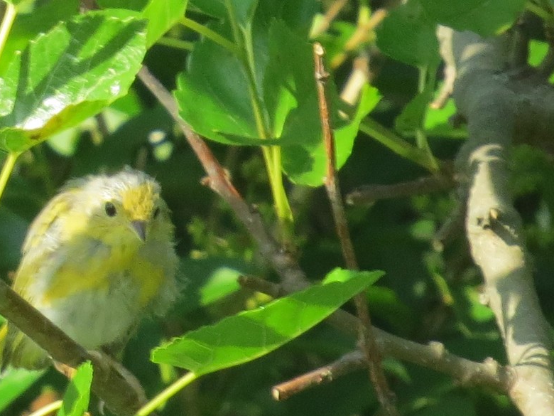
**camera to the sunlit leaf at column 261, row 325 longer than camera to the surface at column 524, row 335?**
nope

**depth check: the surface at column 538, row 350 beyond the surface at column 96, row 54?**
yep

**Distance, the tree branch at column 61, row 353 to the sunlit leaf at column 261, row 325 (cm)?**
10

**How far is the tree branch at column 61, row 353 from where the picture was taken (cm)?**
66

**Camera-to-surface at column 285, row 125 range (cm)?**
70

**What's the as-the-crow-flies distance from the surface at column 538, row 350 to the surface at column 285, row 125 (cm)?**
17

